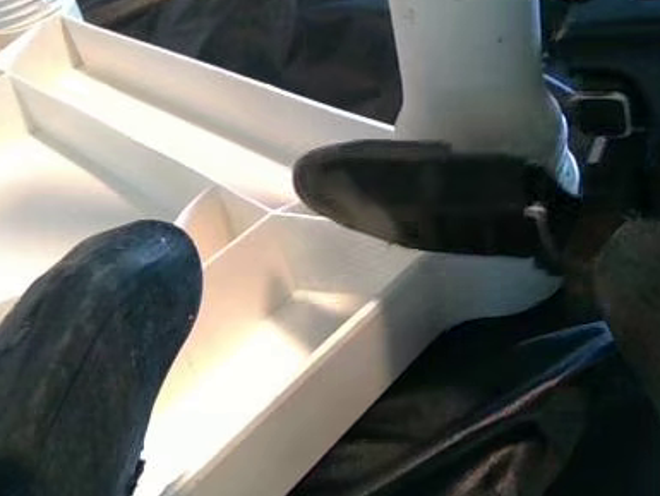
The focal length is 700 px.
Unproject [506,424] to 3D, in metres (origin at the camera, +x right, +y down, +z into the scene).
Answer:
(0.038, 0.038, 0.154)

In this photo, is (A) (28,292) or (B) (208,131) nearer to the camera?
(A) (28,292)

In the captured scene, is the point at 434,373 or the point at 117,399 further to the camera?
the point at 434,373

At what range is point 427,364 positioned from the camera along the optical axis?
0.552 feet

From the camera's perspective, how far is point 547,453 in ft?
0.502

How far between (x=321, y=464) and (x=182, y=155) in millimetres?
135

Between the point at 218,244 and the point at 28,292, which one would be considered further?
the point at 218,244

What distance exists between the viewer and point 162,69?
269mm

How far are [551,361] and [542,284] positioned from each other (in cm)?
1.8

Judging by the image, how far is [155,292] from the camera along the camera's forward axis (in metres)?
0.085

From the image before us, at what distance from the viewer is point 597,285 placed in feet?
0.333

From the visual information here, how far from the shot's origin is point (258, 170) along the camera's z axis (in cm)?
23.2

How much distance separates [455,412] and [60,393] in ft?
0.358

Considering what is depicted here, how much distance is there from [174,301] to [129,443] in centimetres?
1.9

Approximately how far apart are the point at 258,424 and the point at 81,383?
0.068 m

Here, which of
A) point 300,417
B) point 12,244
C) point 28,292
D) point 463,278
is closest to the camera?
point 28,292

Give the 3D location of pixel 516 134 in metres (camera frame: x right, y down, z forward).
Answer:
(0.039, -0.024, 0.144)

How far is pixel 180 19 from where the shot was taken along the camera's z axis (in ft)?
1.169

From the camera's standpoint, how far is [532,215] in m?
0.135

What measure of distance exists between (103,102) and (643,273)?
0.261 meters

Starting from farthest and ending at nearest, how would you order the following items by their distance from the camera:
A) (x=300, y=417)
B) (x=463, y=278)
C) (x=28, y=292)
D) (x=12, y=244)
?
(x=12, y=244)
(x=463, y=278)
(x=300, y=417)
(x=28, y=292)

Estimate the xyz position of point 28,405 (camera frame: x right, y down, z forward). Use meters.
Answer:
(-0.026, 0.014, 0.062)

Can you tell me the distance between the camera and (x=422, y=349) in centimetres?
17.0
